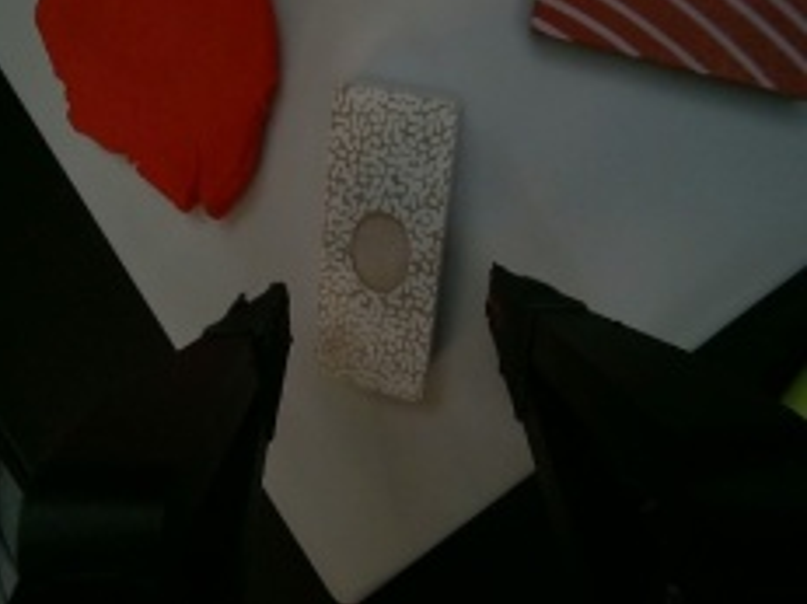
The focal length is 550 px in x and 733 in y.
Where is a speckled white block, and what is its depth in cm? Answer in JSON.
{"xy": [386, 228], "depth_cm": 16.8}
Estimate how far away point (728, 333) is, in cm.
16.7
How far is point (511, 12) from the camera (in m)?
0.17
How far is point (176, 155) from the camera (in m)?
0.19
